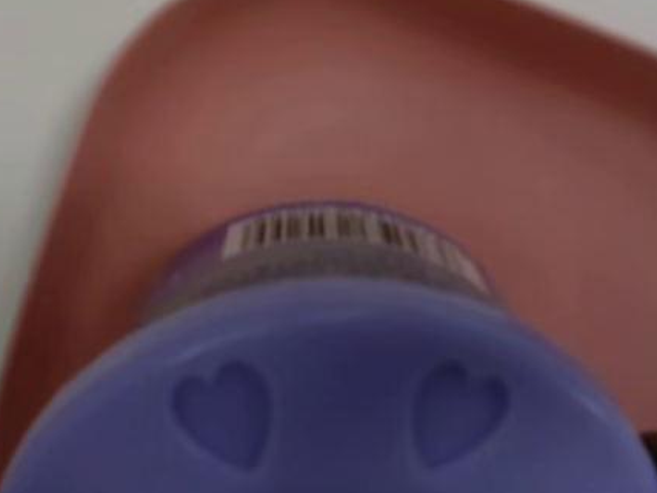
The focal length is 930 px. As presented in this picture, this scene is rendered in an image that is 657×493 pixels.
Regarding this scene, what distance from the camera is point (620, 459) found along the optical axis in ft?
0.278

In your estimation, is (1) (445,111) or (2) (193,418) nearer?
(2) (193,418)

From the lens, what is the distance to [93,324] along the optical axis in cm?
17.2

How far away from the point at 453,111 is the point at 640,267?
0.141 ft

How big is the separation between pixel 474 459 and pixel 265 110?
0.092 metres

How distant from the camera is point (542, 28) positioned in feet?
0.511

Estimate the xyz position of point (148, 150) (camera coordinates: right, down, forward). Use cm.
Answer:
(-3.2, -1.7, 16.5)

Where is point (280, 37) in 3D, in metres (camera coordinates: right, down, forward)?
(-0.008, -0.035, 0.159)

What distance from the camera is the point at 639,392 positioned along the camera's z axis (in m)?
0.169

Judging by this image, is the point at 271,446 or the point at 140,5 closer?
the point at 271,446

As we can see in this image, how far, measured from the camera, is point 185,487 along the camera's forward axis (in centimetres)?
8.3

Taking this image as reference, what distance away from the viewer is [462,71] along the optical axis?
6.24 inches

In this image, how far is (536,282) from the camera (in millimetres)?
166

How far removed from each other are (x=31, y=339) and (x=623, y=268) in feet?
0.355

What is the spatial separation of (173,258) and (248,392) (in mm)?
87

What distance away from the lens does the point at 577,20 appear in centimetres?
15.5

